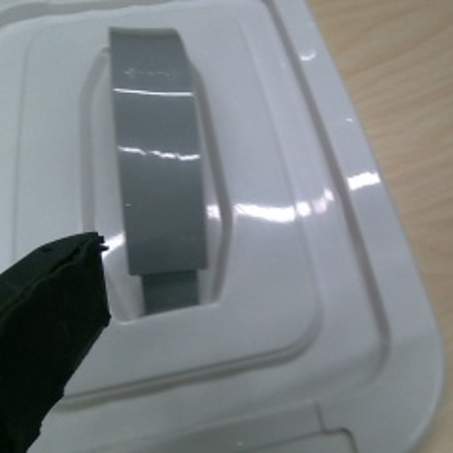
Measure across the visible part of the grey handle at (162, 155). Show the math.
Physical span ~ 9.6 cm
Opposite edges: (151, 31), (177, 307)
Span in the image = sqrt((177 - 151)**2 + (307 - 31)**2) = 277 px
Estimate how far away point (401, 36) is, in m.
0.211
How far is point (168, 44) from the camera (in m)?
0.140
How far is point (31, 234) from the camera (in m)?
0.152
